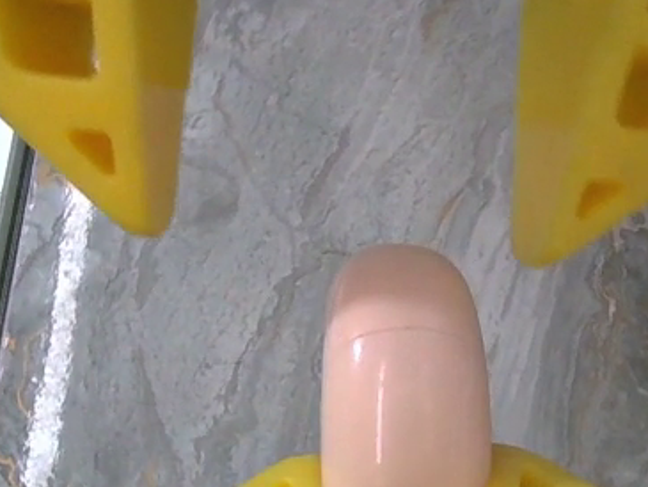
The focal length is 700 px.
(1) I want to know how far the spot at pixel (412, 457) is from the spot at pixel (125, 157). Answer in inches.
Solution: 2 inches
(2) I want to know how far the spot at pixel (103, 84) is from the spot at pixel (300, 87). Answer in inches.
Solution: 10 inches
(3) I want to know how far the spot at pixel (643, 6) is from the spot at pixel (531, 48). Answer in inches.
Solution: 1 inch
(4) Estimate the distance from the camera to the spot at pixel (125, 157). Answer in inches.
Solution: 3 inches
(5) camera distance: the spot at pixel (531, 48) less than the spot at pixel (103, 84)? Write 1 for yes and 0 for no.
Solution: 0
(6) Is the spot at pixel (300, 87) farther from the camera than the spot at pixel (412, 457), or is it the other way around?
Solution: the spot at pixel (300, 87)
